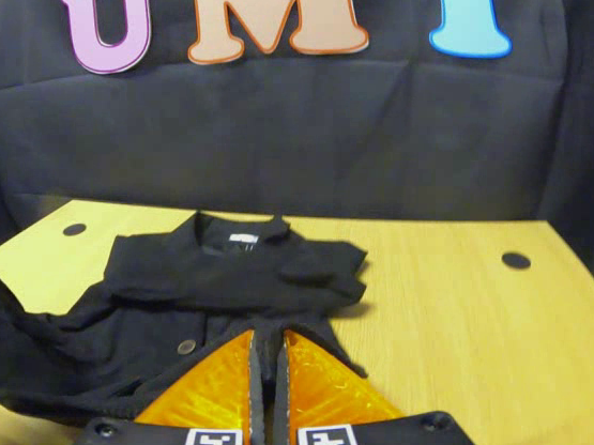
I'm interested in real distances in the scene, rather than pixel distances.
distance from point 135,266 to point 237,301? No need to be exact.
0.15m
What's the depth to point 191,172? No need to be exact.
0.71m
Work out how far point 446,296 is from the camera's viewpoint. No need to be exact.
0.41m
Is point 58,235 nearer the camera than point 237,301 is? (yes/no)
no
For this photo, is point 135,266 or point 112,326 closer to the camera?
point 112,326
